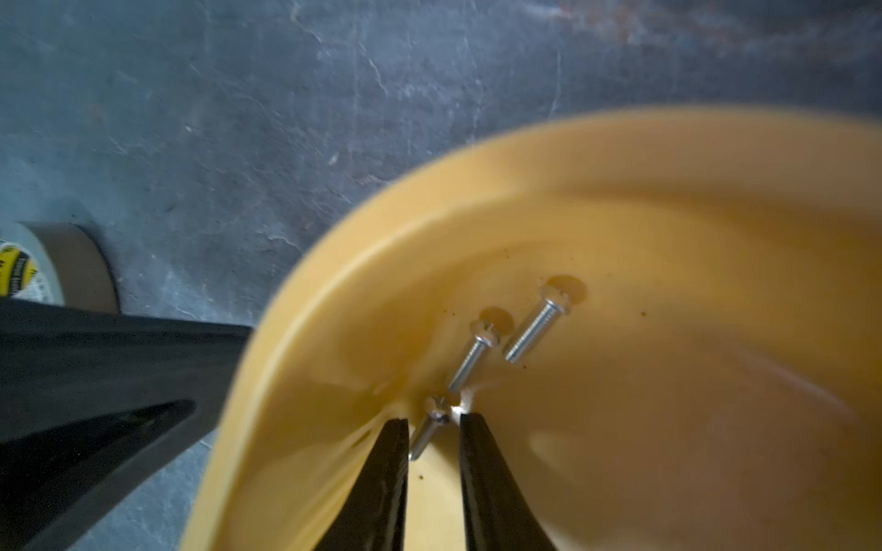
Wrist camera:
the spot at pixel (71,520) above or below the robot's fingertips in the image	below
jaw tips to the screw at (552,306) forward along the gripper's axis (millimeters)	8
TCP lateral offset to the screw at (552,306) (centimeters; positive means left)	-3.1
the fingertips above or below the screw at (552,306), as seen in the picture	below
